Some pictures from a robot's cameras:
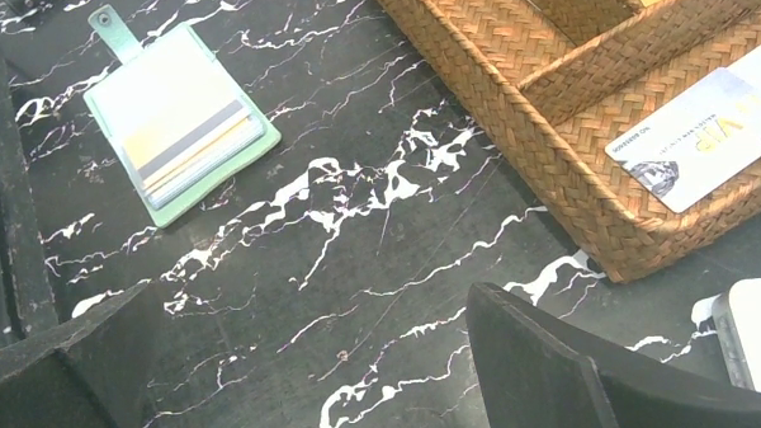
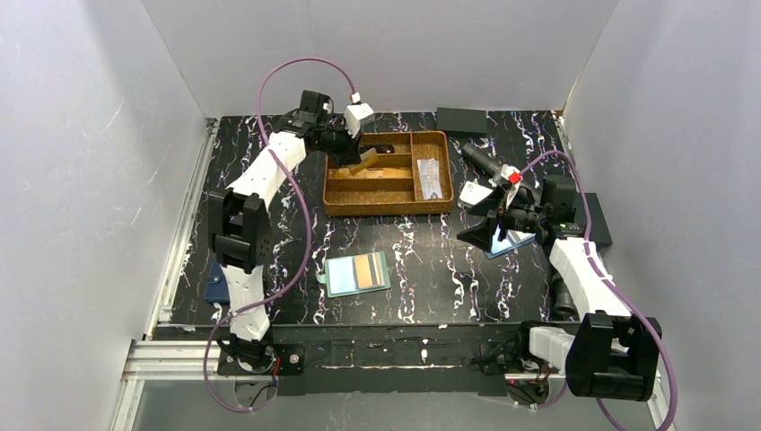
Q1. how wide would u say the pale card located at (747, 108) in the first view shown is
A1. 5.5 cm

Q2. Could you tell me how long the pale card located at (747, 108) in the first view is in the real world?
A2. 8.3 cm

